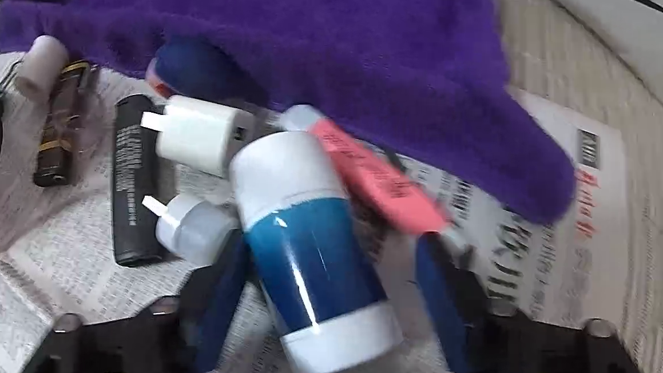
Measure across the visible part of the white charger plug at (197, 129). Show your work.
Real size ~ 2.5 cm
Opposite edges: (186, 166), (206, 101)
Apparent size = sqrt((206 - 186)**2 + (166 - 101)**2) = 68 px
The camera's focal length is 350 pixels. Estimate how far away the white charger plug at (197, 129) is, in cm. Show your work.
Depth = focal length * real size / apparent size = 350 * 2.5 / 68 = 12.9 cm
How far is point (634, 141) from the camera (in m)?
0.16
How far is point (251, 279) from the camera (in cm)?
11.5
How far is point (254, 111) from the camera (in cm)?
15.9
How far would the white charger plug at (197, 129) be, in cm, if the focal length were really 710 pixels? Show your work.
Depth = focal length * real size / apparent size = 710 * 2.5 / 68 = 26.1 cm
